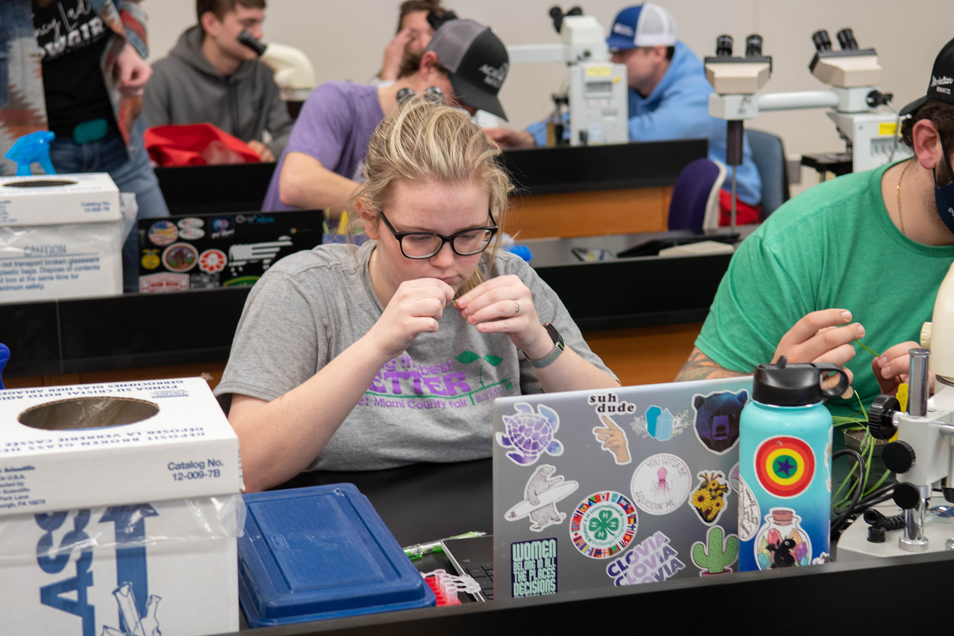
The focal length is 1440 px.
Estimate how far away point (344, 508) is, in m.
1.547
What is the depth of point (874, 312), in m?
2.089
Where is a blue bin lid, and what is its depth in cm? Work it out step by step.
Pixel: (321, 558)
Endpoints: (238, 544), (426, 583)
Apparent size = √((426 - 238)² + (583 - 544)²) = 192 px
Physical size ≈ 18.9 cm
Depth = focal length · physical size / apparent size = 1440 · 18.9 / 192 = 141.7 cm
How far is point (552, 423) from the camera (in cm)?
144.1
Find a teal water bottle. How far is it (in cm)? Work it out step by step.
Pixel: (786, 466)
Endpoints: (775, 567), (794, 363)
Apparent size = √((794 - 775)² + (567 - 363)²) = 205 px
Physical size ≈ 20.0 cm
Depth = focal length · physical size / apparent size = 1440 · 20.0 / 205 = 140.5 cm
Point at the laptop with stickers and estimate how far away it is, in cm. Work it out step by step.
Pixel: (615, 486)
Endpoints: (493, 524), (737, 448)
Apparent size = √((737 - 493)² + (524 - 448)²) = 256 px
Physical size ≈ 26.1 cm
Depth = focal length · physical size / apparent size = 1440 · 26.1 / 256 = 146.8 cm
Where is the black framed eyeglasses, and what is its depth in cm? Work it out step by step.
Pixel: (437, 240)
Endpoints: (398, 241), (492, 238)
Apparent size = √((492 - 398)² + (241 - 238)²) = 94 px
Physical size ≈ 12.4 cm
Depth = focal length · physical size / apparent size = 1440 · 12.4 / 94 = 190.0 cm
